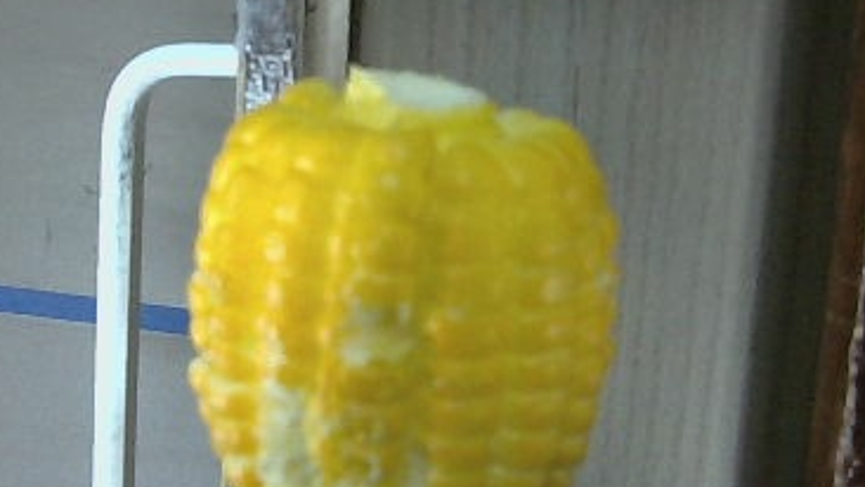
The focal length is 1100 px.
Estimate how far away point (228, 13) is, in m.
0.394
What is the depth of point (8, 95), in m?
0.399
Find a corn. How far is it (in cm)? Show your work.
Position in the image: (405, 294)
Opposite edges: (189, 374), (600, 387)
Size in the image = √((600 − 189)² + (387 − 374)²) = 411 px
Actual size ≈ 4.5 cm
Depth = focal length × actual size ÷ size in the image = 1100 × 4.5 ÷ 411 = 12.0 cm
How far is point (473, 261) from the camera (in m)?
0.110
